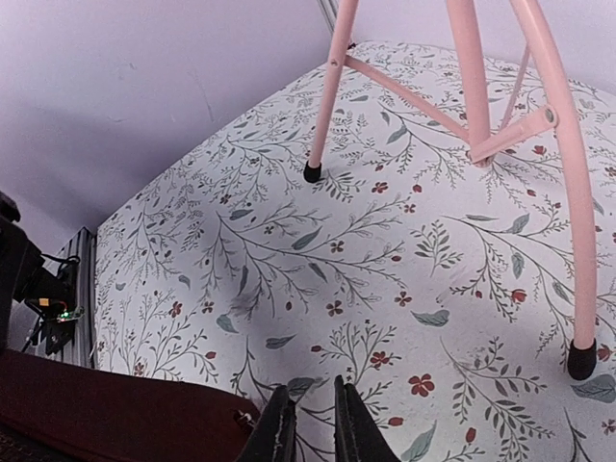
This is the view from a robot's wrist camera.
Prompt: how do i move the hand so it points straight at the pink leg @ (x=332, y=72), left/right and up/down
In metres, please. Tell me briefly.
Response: Jog 0.018 metres right and 0.097 metres up.

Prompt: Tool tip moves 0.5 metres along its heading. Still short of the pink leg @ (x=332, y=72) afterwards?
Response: no

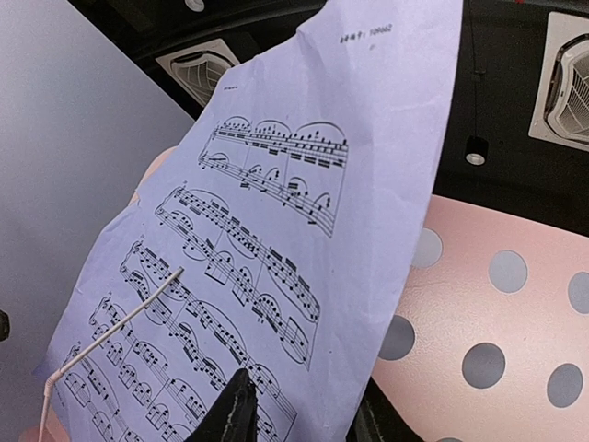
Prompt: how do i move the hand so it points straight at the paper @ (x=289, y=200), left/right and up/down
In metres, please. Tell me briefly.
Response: Jog 0.004 metres left and 0.038 metres up.

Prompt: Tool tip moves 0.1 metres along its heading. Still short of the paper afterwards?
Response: no

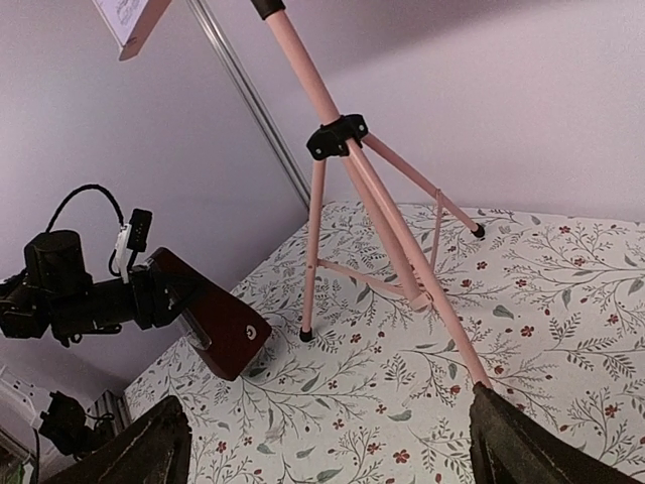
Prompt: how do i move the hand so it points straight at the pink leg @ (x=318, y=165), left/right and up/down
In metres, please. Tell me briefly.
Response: Jog 0.005 metres left and 0.010 metres up.

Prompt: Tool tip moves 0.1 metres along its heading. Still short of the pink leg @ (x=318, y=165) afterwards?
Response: yes

